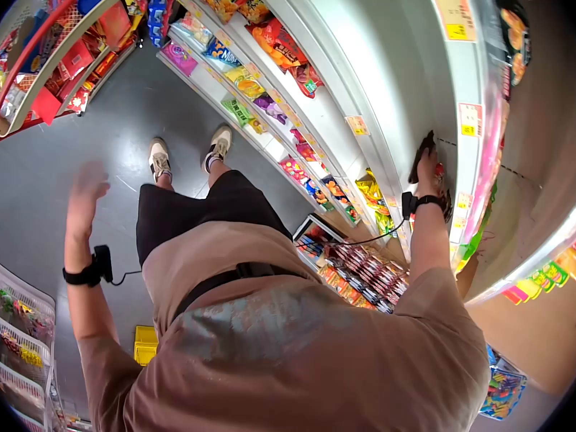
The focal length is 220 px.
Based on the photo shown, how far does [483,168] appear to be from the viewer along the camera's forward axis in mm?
231

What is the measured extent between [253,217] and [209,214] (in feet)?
0.404

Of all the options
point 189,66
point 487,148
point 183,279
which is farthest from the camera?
point 189,66

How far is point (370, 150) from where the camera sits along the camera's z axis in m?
0.447

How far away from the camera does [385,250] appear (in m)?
1.293

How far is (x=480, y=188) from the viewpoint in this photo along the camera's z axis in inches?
10.80

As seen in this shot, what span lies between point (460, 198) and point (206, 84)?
103.2cm

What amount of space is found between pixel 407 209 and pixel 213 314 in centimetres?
48.6

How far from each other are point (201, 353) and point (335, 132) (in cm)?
68.4

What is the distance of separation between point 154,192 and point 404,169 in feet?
2.484

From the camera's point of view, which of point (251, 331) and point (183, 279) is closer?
point (251, 331)

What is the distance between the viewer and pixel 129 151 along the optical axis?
2.863 ft

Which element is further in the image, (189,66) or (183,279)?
(189,66)

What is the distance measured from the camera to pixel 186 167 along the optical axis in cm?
112.6

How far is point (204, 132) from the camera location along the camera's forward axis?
1039 mm

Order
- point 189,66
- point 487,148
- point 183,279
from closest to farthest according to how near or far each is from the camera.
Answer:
point 487,148 < point 183,279 < point 189,66

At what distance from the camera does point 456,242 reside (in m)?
0.440

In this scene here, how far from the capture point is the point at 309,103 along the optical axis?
0.567 metres

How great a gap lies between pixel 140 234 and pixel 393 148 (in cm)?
68.3

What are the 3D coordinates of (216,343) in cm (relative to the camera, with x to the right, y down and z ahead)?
(-7.7, 14.0, 20.3)

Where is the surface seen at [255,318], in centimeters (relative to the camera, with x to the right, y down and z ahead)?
(-3.9, 12.6, 24.9)

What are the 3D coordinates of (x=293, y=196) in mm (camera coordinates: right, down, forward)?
(37, -145, 1643)
